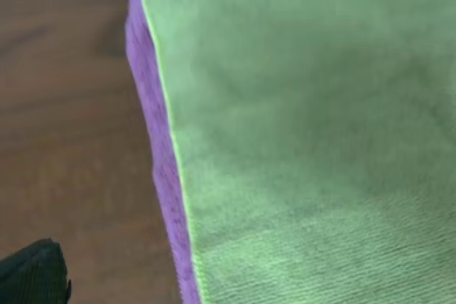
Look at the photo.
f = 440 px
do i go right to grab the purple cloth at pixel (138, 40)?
No
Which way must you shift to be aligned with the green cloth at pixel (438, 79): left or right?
The green cloth at pixel (438, 79)? right.
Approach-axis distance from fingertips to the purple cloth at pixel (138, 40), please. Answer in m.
The purple cloth at pixel (138, 40) is 0.214 meters ahead.
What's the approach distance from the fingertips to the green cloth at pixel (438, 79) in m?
Estimated 0.155 meters.
